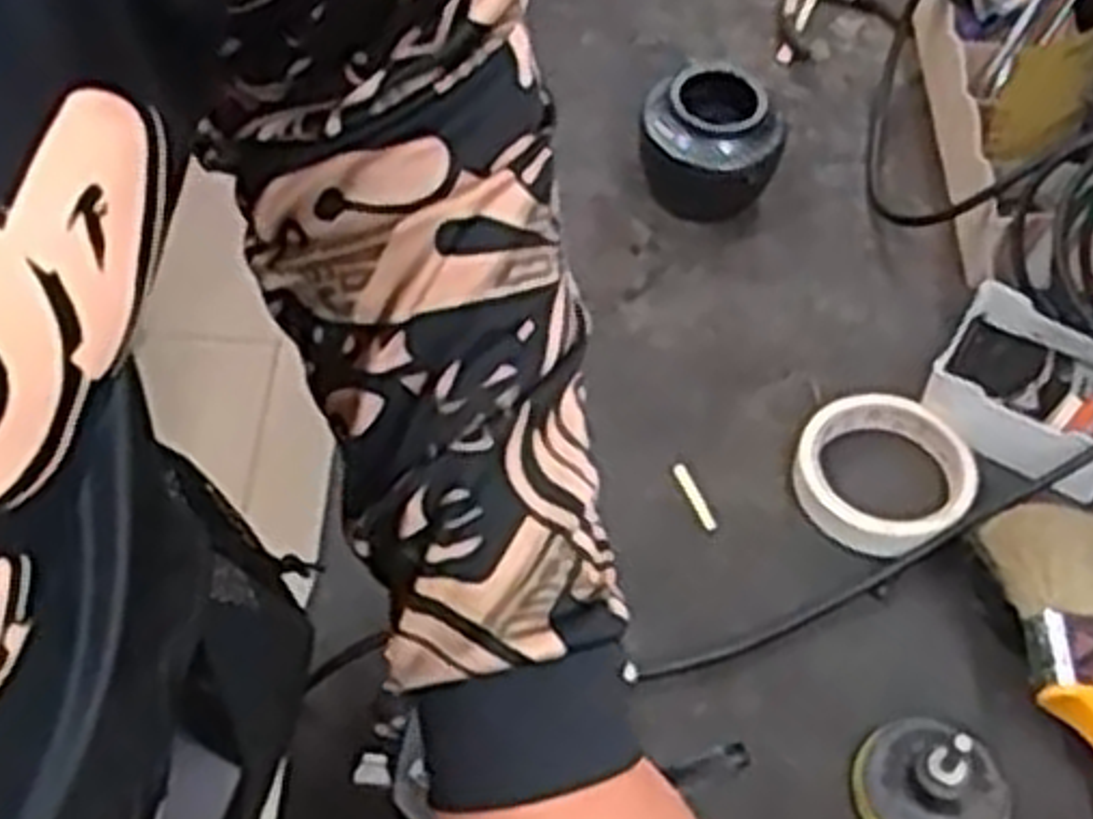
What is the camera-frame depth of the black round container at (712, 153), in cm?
90.1
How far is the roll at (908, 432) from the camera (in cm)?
78.8
